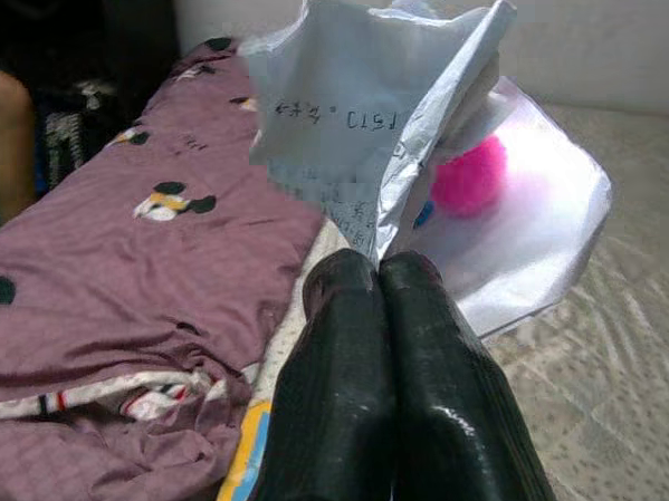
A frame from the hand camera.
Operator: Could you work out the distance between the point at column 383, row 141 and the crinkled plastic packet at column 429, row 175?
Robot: 19 mm.
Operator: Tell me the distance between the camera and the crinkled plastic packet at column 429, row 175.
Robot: 114 mm.
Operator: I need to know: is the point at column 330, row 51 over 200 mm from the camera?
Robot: Nope.
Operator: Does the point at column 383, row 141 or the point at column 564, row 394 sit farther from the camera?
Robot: The point at column 564, row 394.
